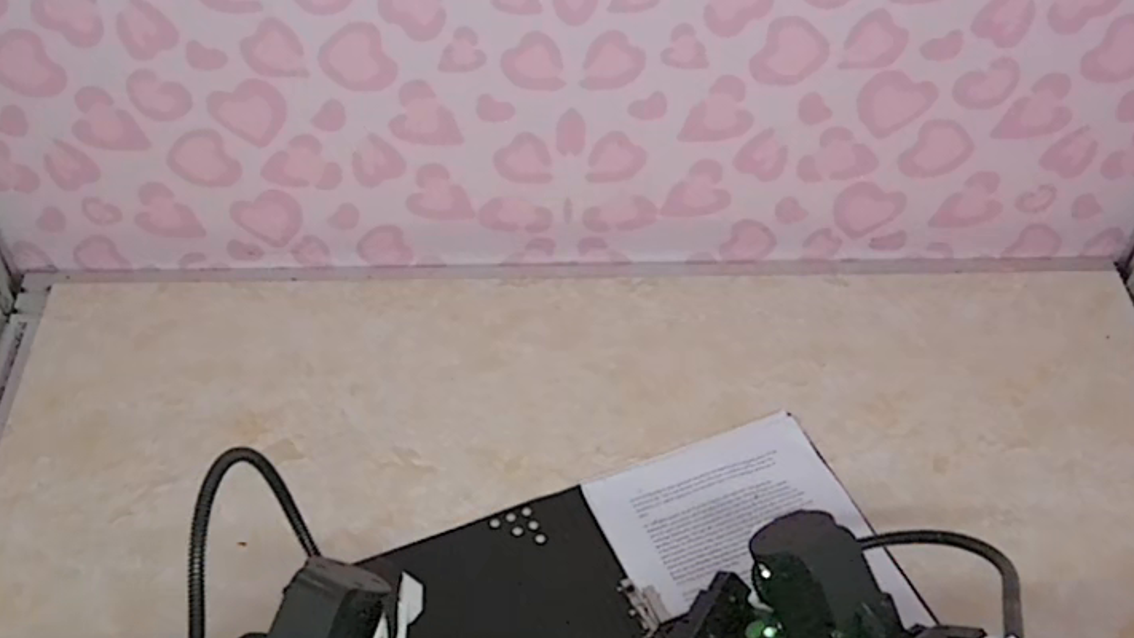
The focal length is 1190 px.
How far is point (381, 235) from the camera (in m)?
1.239
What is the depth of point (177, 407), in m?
1.138
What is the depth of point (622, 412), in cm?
112.3
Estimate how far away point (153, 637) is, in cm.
99.1
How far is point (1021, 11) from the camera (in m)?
1.053
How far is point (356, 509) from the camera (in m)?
1.055
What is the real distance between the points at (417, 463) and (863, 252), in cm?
53.8
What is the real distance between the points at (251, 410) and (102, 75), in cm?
33.6
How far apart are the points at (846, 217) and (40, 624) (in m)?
0.859
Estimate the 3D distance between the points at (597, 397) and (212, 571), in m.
0.494
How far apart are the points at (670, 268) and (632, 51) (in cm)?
25.5
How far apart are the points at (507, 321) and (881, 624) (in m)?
0.558
